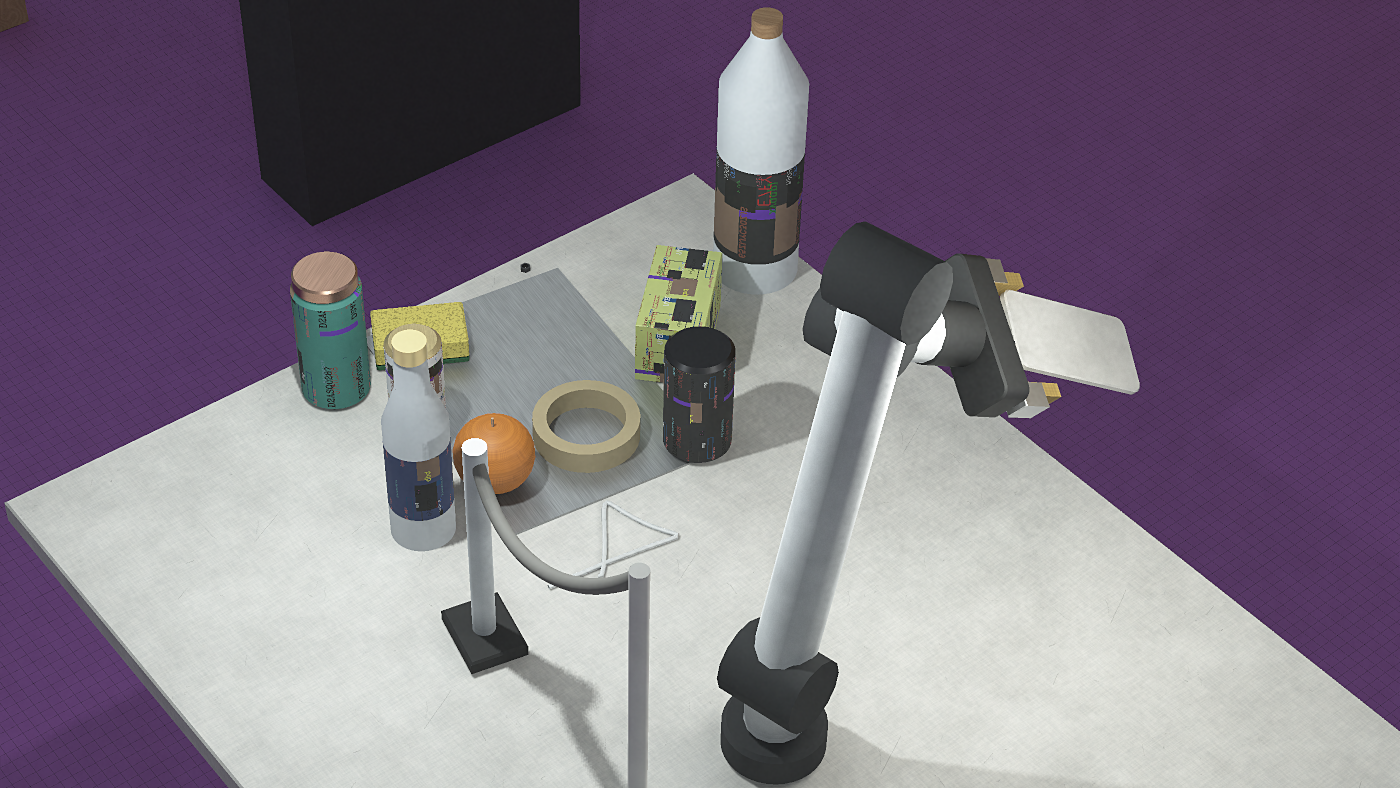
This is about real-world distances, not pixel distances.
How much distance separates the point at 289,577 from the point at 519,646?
0.760 ft

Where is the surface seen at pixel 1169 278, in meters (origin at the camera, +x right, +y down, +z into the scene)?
(0.737, -0.181, 3.900)

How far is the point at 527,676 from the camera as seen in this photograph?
2162mm

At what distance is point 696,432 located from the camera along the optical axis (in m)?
2.323

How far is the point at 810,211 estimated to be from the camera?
4002 mm

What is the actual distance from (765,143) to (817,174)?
167.3cm

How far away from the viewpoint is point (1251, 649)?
7.232 ft

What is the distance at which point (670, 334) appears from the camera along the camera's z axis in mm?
2392

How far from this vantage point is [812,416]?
2.411 meters

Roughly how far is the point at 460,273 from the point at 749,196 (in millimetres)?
1477

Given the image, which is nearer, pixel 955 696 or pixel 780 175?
pixel 955 696

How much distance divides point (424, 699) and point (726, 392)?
40.7cm

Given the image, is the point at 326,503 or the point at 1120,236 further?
the point at 1120,236

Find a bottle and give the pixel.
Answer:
(417, 451)

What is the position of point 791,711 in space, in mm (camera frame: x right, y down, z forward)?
(74, 257, 2009)

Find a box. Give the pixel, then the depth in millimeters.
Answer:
[675, 303], 2415 millimeters

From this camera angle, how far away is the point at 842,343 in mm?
1884

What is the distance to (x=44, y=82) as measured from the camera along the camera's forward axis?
13.810 ft

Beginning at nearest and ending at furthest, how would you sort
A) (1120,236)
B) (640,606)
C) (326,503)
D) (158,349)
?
1. (640,606)
2. (326,503)
3. (158,349)
4. (1120,236)
